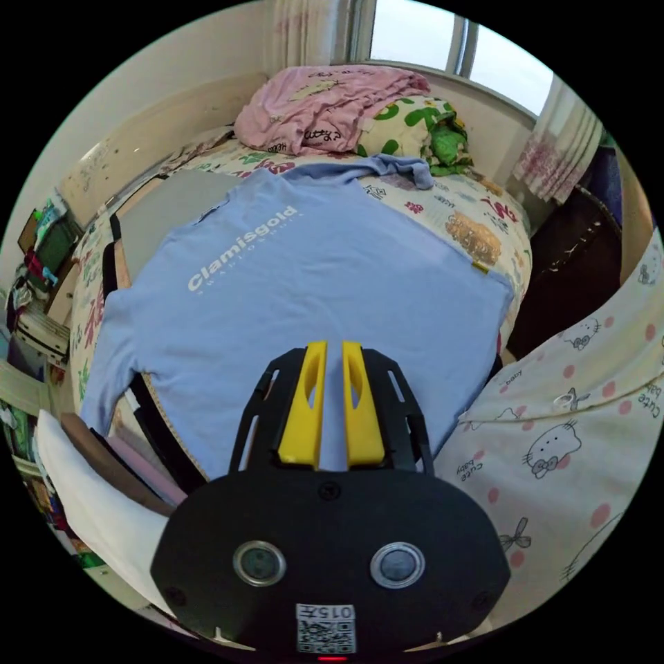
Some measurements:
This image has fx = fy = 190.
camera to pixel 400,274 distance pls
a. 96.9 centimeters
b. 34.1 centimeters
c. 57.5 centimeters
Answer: b.
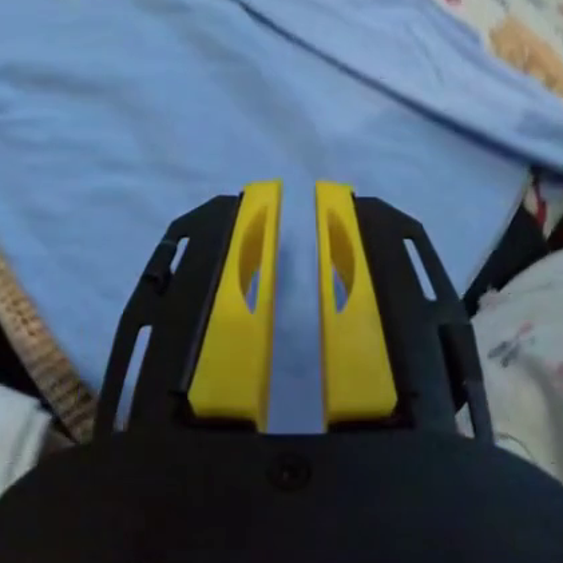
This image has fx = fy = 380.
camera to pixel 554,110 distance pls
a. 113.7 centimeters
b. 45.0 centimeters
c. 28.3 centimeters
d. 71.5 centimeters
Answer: b.
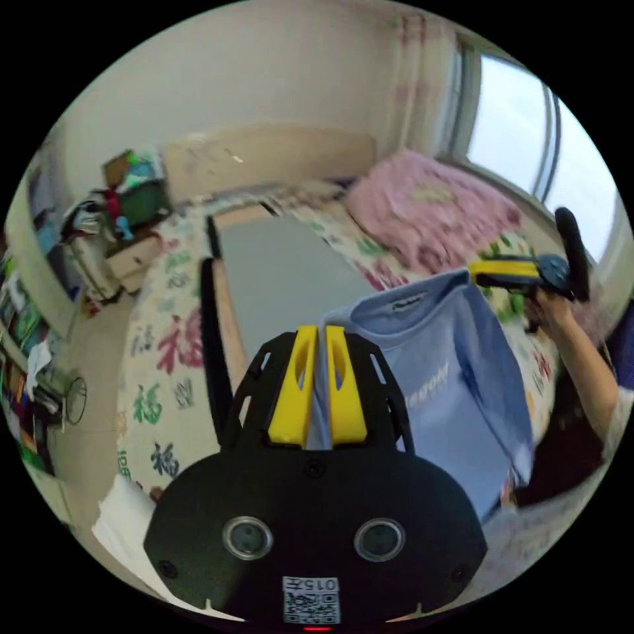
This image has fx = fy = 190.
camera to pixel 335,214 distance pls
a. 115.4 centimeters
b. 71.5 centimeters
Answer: a.
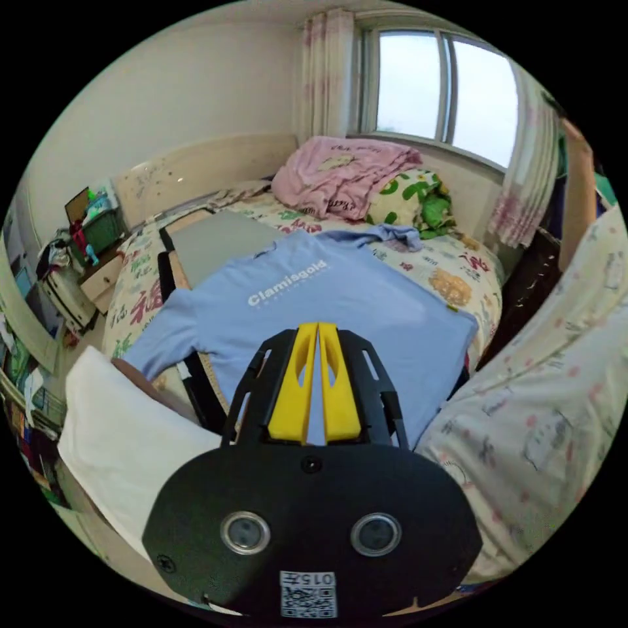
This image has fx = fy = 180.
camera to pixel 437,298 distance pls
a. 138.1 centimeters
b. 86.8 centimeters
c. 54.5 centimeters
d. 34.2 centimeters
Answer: c.
